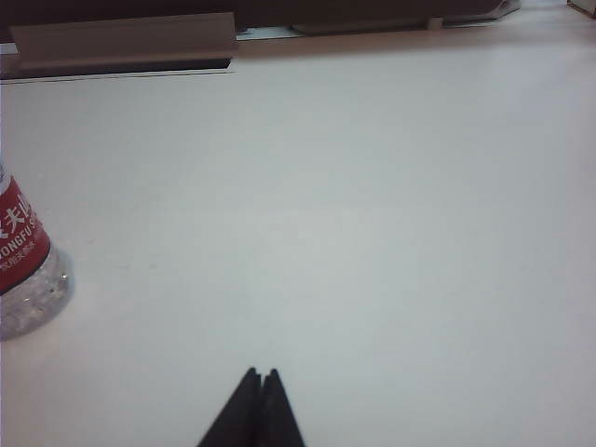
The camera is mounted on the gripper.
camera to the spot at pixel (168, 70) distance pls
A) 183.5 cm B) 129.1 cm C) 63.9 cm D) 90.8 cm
C
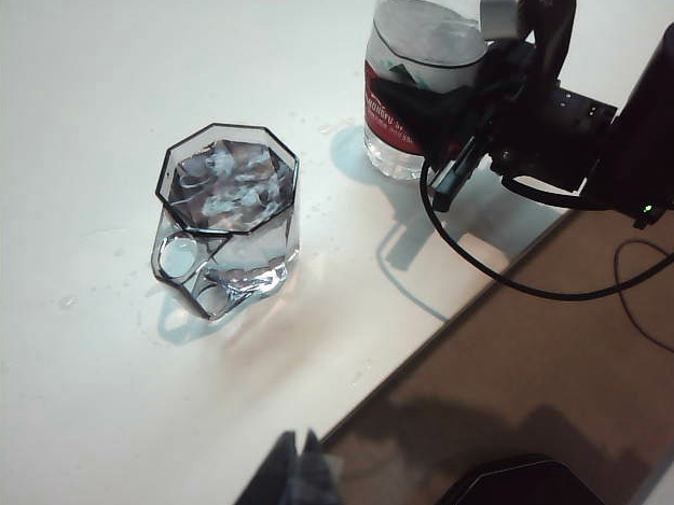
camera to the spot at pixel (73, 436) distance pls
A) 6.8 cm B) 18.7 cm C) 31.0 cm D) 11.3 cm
C
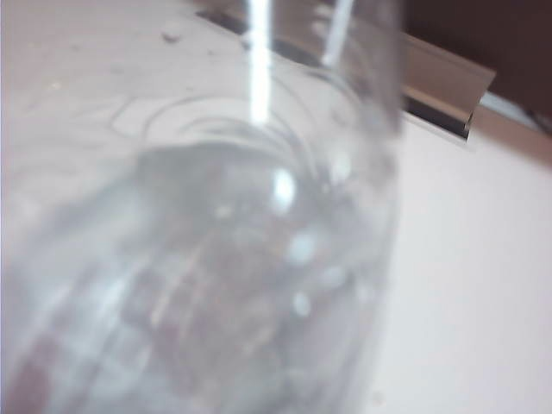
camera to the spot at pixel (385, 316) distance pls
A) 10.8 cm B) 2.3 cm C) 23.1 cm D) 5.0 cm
C
